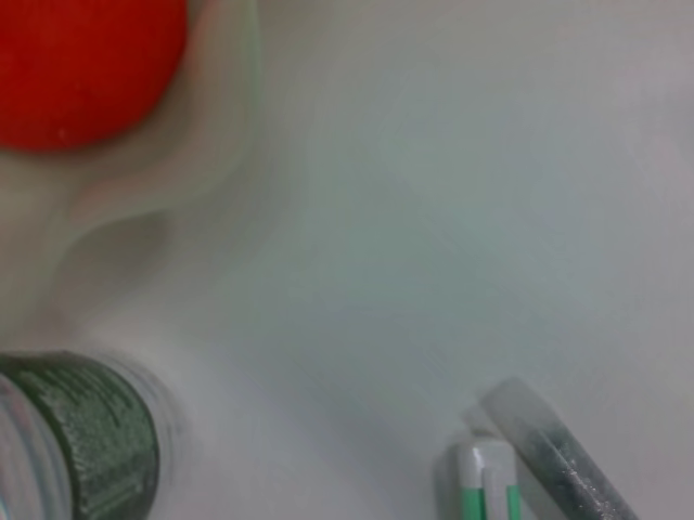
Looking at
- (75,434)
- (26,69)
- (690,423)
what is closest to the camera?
(75,434)

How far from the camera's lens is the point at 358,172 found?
208 mm

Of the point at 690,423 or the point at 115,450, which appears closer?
the point at 115,450

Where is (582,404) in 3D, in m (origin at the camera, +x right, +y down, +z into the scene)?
(0.072, 0.042, 0.197)

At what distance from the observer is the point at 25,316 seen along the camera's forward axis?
206mm

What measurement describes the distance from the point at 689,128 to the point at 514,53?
0.06 meters

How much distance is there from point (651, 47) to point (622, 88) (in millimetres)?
17

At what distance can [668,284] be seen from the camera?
201 mm

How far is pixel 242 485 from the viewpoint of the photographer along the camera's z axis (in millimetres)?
197

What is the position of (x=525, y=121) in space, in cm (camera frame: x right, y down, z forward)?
(5.8, -4.4, 20.9)

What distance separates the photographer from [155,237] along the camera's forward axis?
208 mm

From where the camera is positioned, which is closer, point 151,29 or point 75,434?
point 75,434

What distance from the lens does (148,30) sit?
0.18 metres

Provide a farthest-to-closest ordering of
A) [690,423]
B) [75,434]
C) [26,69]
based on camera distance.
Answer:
[690,423], [26,69], [75,434]

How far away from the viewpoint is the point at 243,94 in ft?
0.68

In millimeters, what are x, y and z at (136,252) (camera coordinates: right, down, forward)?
(-64, -3, 207)

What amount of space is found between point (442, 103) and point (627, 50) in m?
0.06

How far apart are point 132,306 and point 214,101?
0.07 metres

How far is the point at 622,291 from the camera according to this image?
7.91 inches

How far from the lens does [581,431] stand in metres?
0.20

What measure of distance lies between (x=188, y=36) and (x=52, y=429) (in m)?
0.13

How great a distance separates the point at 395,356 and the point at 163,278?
2.98 inches
